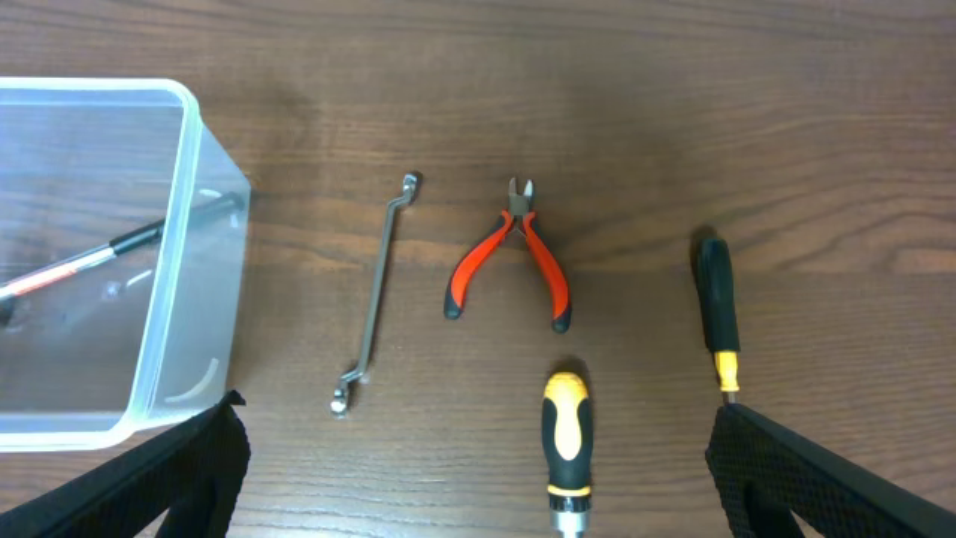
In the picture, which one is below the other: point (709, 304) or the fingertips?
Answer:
The fingertips.
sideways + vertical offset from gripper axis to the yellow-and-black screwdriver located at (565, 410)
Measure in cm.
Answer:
right by 5; down by 12
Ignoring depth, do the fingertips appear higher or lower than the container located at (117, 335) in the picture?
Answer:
Lower.
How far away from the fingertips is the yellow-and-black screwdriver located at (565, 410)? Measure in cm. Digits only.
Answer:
19
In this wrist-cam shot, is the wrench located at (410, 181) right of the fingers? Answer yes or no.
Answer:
No.
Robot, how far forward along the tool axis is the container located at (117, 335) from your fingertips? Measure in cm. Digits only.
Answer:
19
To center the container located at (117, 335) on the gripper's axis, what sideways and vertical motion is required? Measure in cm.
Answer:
left by 23; down by 10
